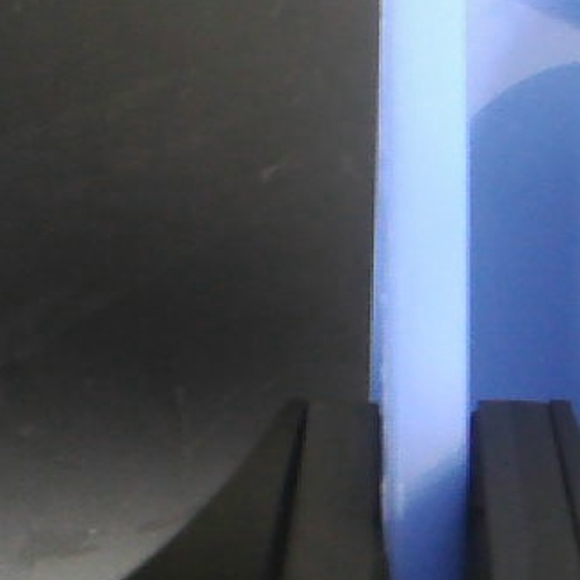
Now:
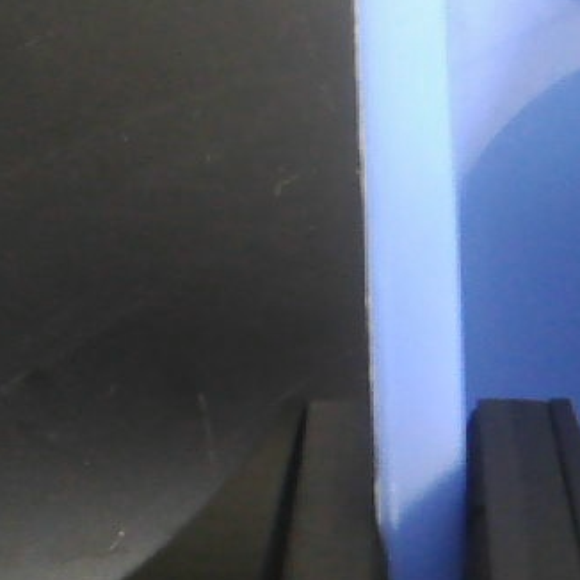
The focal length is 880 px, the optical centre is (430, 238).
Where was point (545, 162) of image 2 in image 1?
[535, 168]
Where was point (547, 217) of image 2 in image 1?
[534, 220]
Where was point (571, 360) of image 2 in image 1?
[550, 355]
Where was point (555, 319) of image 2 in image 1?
[537, 316]
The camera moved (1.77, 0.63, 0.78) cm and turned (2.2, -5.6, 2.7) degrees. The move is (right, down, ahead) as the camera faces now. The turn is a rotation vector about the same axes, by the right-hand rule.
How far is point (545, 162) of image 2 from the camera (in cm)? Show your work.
In image 1: (535, 168)
Lens distortion: small
Without the rotation = (535, 168) rotated by (-2.2, 5.6, -2.7) degrees = (620, 194)
Parallax in x = 620 − 545 = 75 px
Pixels from centre = 620 − 430 = 190 px
Depth = (focal length × move right − pixels from centre × move ahead) ÷ parallax = (880 × 1.77 − 190 × 0.78) ÷ 75 = (1557.6 − 148.2) ÷ 75 = 1409.4 ÷ 75 = 18.8 cm
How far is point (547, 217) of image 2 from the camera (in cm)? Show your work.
In image 1: (534, 220)
Lens distortion: small
Without the rotation = (534, 220) rotated by (-2.2, 5.6, -2.7) degrees = (622, 247)
Parallax in x = 622 − 547 = 75 px
Pixels from centre = 622 − 430 = 192 px
Depth = (focal length × move right − pixels from centre × move ahead) ÷ parallax = (880 × 1.77 − 192 × 0.78) ÷ 75 = (1557.6 − 149.76) ÷ 75 = 1407.84 ÷ 75 = 18.8 cm
